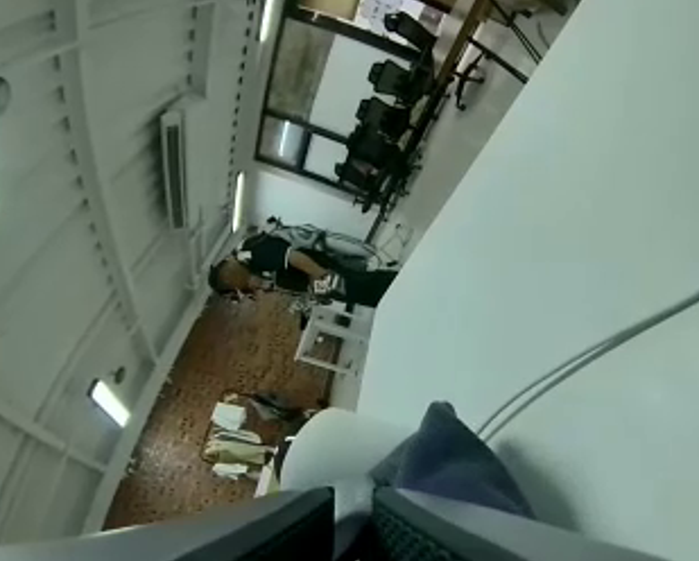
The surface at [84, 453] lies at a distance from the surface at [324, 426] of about 178in.
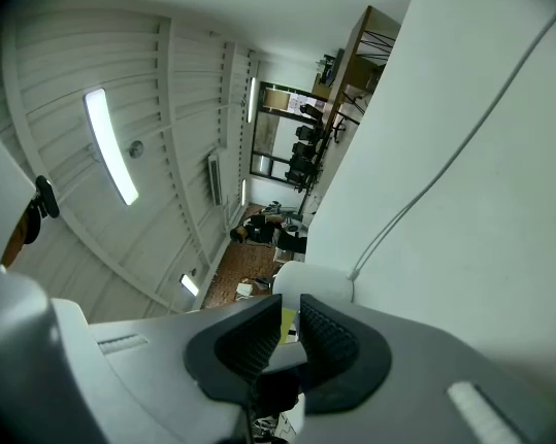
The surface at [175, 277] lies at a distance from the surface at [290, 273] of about 163in.
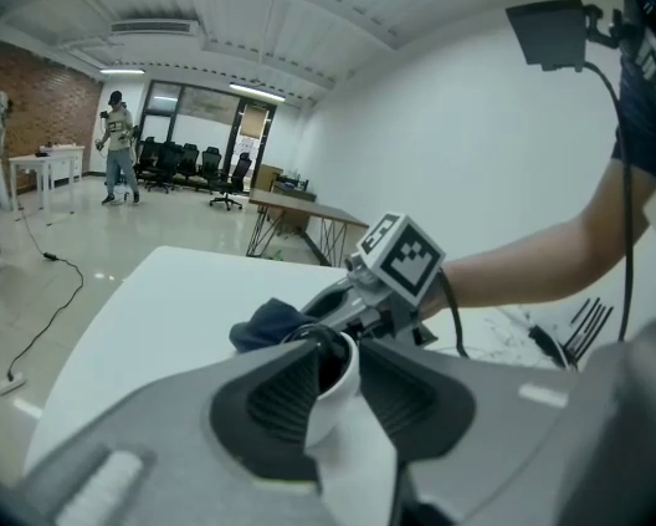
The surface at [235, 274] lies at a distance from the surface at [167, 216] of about 111in.
